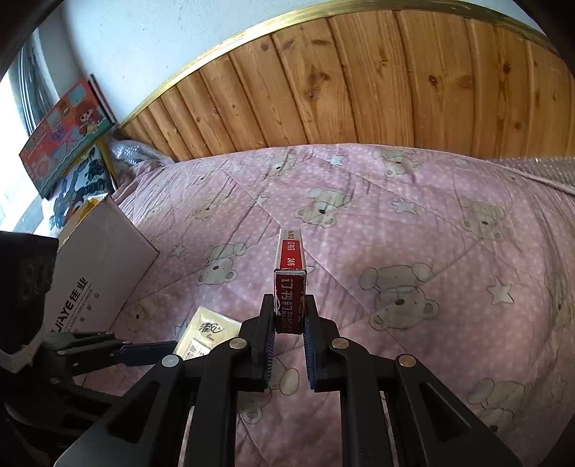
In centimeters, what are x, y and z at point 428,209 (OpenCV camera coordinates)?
(14.2, -3.4, 18.8)

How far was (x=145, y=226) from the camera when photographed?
0.368 m

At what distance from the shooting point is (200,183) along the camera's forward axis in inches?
15.70

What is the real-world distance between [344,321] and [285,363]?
0.171 feet

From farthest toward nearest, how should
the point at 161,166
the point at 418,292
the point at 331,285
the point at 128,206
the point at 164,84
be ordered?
the point at 161,166
the point at 128,206
the point at 164,84
the point at 331,285
the point at 418,292

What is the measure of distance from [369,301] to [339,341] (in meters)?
0.084

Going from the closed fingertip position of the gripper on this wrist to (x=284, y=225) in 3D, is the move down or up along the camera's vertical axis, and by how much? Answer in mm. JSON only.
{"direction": "up", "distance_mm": 56}

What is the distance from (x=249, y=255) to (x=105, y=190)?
707 mm

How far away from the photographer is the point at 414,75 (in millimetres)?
183

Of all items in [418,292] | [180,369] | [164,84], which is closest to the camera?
[180,369]

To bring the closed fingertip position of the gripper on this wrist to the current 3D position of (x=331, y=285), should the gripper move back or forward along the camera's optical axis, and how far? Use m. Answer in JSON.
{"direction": "forward", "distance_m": 0.044}

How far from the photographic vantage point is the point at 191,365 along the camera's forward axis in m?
0.070

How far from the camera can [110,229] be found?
0.212 m

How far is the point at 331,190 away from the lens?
25.3cm

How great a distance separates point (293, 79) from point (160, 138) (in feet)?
1.599

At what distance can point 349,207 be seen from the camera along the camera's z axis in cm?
22.5

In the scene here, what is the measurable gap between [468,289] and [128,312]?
369 millimetres

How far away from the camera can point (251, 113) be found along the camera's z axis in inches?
14.07

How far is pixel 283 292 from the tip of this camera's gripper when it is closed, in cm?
3.2

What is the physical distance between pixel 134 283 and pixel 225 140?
13.87 inches

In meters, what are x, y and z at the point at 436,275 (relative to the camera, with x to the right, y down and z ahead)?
(0.118, 0.025, 0.146)

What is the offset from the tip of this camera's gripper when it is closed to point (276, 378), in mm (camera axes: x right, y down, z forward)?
(-9, 59, 6)

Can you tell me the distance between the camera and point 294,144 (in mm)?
375

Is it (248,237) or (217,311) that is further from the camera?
(248,237)

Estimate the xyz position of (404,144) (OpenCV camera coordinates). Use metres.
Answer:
(0.173, -0.146, 0.272)

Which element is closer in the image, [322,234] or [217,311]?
[217,311]

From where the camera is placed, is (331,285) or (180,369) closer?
(180,369)
